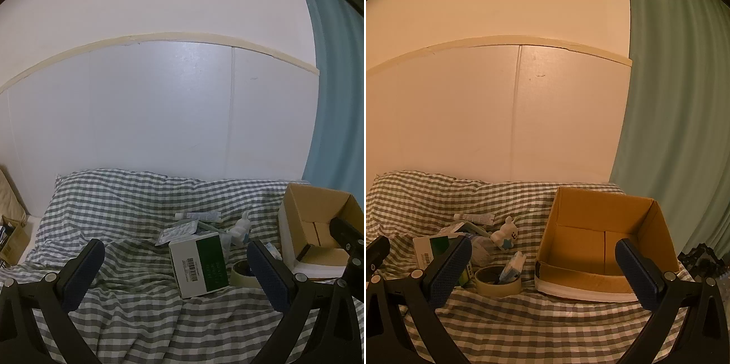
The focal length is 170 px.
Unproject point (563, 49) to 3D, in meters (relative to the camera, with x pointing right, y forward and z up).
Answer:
(0.043, 0.351, 0.344)

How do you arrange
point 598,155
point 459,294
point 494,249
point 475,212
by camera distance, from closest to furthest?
point 459,294 < point 494,249 < point 475,212 < point 598,155

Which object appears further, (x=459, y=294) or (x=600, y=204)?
(x=600, y=204)

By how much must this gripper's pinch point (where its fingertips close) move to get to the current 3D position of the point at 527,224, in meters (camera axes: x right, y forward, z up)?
(-0.042, 0.244, -0.054)

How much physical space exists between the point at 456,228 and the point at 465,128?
262mm

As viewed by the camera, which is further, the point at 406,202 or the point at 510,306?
the point at 406,202

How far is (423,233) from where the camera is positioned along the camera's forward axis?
0.327m

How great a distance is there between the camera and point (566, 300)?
217 millimetres

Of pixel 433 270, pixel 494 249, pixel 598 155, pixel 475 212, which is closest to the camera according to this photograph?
pixel 433 270

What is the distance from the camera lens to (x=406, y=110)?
1.134 ft

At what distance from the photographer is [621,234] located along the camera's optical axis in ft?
1.168

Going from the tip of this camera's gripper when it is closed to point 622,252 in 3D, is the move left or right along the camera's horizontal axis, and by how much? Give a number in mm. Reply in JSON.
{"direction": "right", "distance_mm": 46}

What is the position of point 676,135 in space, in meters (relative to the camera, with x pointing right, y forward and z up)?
(0.548, 0.568, 0.199)

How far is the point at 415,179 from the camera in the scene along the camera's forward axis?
389 mm

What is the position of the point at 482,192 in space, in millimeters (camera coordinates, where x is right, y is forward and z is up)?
(-171, 430, -26)

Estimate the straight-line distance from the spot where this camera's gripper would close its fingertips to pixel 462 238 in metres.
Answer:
0.064

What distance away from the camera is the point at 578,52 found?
1.174 ft

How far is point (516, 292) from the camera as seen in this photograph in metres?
0.223

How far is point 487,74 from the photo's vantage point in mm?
357

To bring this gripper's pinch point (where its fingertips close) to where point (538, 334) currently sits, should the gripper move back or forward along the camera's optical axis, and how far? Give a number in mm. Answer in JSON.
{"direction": "forward", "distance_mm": 22}

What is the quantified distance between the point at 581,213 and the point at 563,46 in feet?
1.376

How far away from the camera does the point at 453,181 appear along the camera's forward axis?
435mm

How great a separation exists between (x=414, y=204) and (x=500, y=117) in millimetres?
326

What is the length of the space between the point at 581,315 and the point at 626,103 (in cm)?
57.8

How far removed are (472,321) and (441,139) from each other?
0.444 metres

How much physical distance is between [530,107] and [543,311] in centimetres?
43.9

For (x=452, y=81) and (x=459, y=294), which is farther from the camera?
(x=452, y=81)
